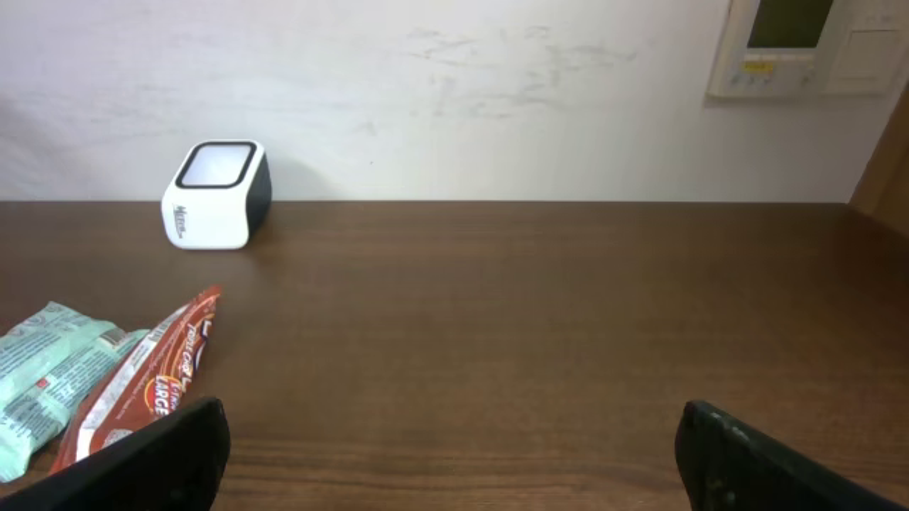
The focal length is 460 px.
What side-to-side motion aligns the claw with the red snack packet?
Left: 8.1in
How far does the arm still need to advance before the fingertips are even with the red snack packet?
Roughly 6.3in
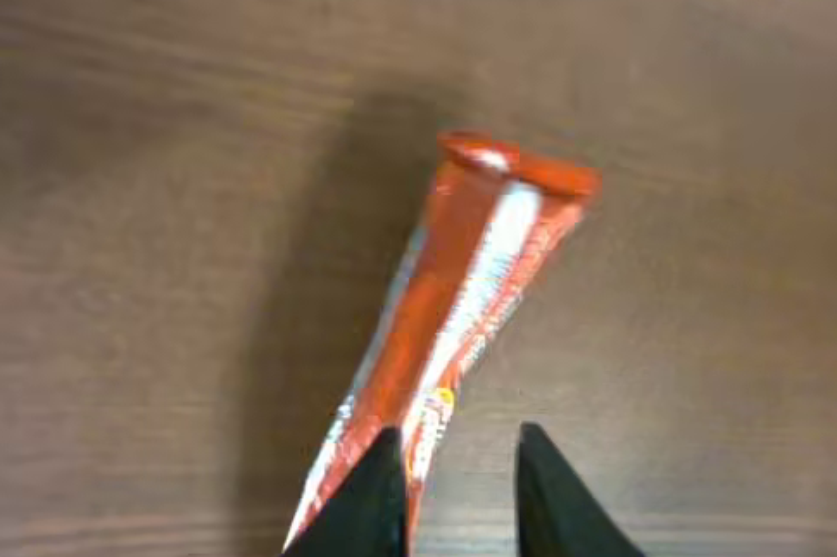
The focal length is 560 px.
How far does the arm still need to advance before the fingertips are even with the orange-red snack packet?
Roughly 3.9in
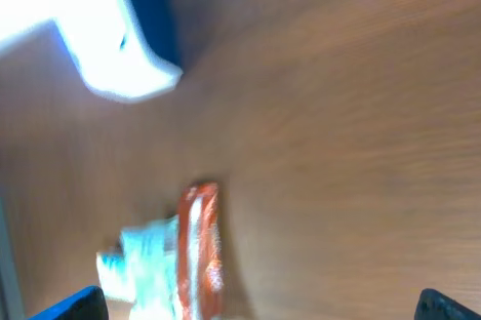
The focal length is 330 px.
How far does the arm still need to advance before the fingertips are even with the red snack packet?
Roughly 8.9in
